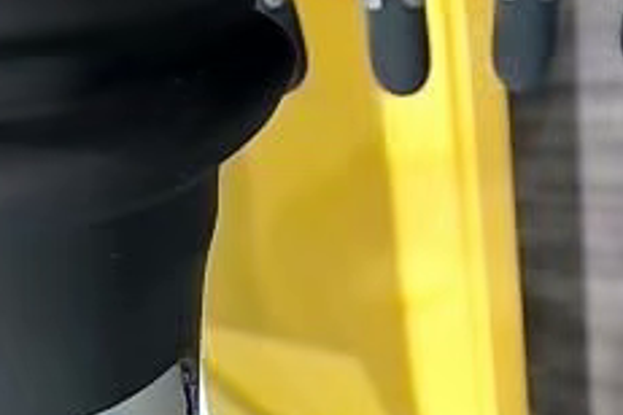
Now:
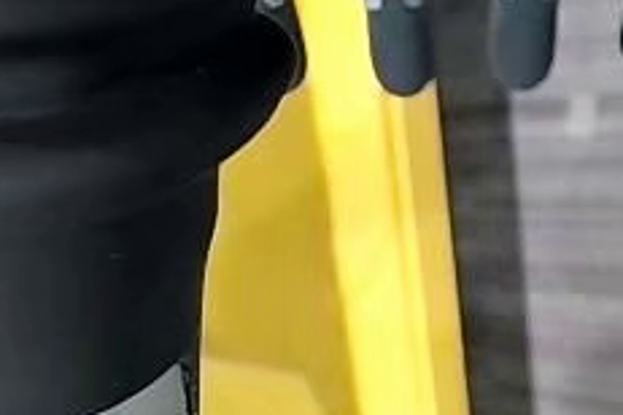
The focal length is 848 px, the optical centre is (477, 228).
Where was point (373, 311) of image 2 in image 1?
[432, 293]
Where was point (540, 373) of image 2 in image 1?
[597, 361]
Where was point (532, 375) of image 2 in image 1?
[589, 364]
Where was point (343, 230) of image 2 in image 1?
[404, 209]
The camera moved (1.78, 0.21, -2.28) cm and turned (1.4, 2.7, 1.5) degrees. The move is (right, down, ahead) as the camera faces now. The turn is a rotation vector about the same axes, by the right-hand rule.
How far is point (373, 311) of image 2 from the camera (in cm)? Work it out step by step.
Match in image 1: (432, 293)
Lens distortion: small
Without the rotation = (432, 293) rotated by (-1.4, -2.7, -1.5) degrees = (394, 316)
Shift in x = 394 - 373 = 21 px
Pixels from centre = 394 - 477 = -83 px
Depth = (focal length * move right - pixels from centre * move ahead) / shift = (848 * 1.78 - (-83) * (-2.28)) / 21 = (1509.44 - 189.24) / 21 = 1320.2 / 21 = 62.9 cm
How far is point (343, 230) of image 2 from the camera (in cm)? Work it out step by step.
Match in image 1: (404, 209)
Lens distortion: small
Without the rotation = (404, 209) rotated by (-1.4, -2.7, -1.5) degrees = (363, 232)
Shift in x = 363 - 343 = 20 px
Pixels from centre = 363 - 477 = -114 px
Depth = (focal length * move right - pixels from centre * move ahead) / shift = (848 * 1.78 - (-114) * (-2.28)) / 20 = (1509.44 - 259.92) / 20 = 1249.52 / 20 = 62.5 cm
